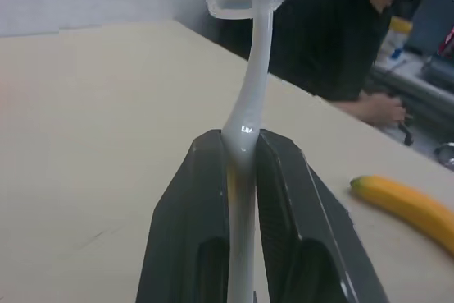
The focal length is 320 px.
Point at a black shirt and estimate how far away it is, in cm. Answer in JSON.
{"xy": [327, 30], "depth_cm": 87.8}
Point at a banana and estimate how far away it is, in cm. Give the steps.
Location: (421, 210)
Edge pixels: (414, 227), (432, 198)
Size in the image = √((432 - 414)² + (227 - 198)²) = 34 px
True size ≈ 4.3 cm
Depth = focal length × true size / size in the image = 320 × 4.3 / 34 = 40.5 cm
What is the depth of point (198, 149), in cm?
8.0
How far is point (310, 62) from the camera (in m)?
0.891
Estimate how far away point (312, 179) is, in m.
0.071
